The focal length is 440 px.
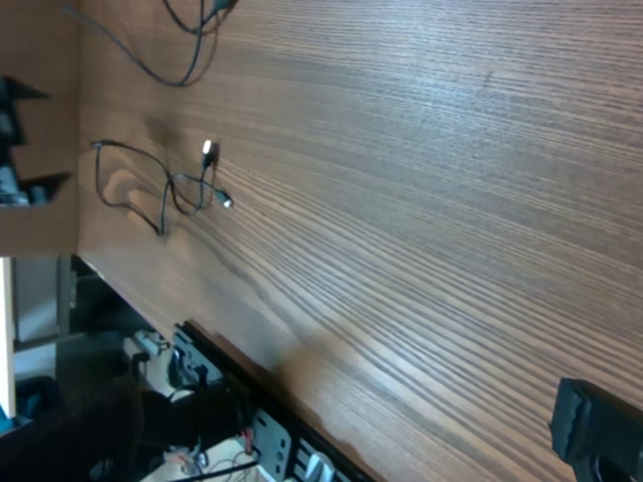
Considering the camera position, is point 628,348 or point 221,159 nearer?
point 628,348

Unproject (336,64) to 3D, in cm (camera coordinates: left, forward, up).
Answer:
(-1.4, 37.7, 15.3)

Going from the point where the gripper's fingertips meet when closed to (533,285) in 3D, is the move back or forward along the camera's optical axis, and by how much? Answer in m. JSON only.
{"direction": "forward", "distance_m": 0.186}

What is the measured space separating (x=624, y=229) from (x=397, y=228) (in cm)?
16.1

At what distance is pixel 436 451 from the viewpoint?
1.148 feet

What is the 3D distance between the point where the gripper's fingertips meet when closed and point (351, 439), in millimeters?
357

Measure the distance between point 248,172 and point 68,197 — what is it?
0.516 meters

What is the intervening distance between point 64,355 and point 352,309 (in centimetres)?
260.7

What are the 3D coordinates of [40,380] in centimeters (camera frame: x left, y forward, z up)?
(146.5, 238.0, -73.5)

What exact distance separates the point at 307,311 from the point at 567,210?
259 millimetres

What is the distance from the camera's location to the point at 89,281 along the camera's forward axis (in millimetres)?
2365

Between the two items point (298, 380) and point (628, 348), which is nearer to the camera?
point (628, 348)

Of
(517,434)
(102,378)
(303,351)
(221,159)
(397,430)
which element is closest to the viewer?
(517,434)

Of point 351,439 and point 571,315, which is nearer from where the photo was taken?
point 571,315

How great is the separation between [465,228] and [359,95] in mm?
144

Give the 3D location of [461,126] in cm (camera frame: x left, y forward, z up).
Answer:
(-10.1, 30.4, 8.2)

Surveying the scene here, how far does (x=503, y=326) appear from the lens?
299 millimetres

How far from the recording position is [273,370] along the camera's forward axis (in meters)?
0.486

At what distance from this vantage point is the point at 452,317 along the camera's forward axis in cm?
32.6

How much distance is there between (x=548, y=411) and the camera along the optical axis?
0.283m

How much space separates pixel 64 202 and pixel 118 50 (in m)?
0.319

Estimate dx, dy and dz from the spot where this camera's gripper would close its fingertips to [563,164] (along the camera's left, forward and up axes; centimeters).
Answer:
(-14.5, 16.6, 8.3)

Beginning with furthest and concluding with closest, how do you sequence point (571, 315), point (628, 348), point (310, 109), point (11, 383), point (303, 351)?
1. point (11, 383)
2. point (303, 351)
3. point (310, 109)
4. point (571, 315)
5. point (628, 348)

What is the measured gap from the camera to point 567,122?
25.6 cm

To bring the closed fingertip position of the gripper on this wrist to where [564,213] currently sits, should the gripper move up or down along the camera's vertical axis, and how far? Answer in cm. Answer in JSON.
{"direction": "up", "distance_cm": 5.2}

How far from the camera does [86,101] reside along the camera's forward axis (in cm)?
75.8

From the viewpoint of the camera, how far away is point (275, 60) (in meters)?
0.430
